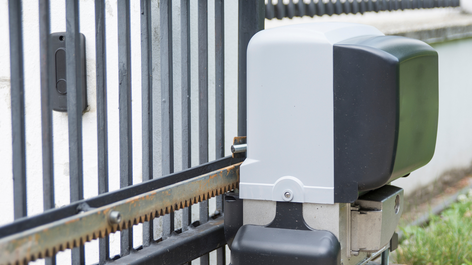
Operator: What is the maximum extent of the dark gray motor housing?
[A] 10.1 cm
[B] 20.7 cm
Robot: B
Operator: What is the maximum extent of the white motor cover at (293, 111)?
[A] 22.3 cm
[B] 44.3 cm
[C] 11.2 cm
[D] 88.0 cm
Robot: A
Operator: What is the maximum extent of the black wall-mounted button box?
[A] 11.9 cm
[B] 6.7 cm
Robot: A
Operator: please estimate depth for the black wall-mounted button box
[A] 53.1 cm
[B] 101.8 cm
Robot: B
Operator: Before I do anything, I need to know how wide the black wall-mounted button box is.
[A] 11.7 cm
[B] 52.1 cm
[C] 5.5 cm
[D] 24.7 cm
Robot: C
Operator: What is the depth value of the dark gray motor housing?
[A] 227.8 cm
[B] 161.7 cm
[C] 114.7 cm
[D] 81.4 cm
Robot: D
